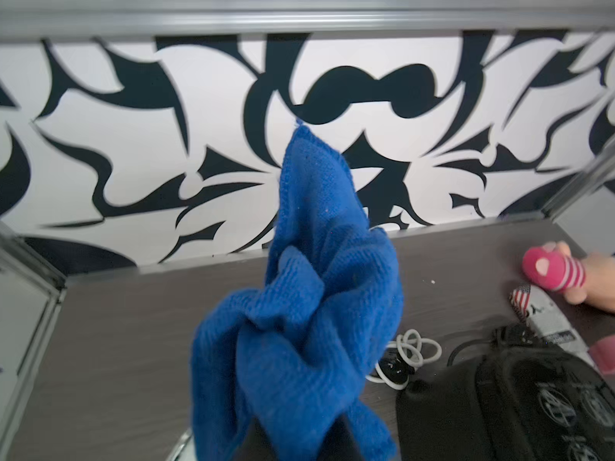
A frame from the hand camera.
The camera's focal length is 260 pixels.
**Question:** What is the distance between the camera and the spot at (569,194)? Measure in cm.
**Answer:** 69.5 centimetres

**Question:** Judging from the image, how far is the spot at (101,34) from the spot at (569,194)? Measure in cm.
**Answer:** 98.5 centimetres

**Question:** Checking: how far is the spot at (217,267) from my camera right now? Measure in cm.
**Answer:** 53.0 centimetres

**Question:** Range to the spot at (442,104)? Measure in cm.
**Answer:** 42.8 centimetres

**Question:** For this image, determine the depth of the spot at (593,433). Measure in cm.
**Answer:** 21.0 centimetres

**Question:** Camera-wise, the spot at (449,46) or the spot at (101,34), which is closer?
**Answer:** the spot at (101,34)

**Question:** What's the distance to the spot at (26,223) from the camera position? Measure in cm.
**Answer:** 37.1 centimetres

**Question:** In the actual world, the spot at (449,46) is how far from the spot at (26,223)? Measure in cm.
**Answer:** 66.7 centimetres

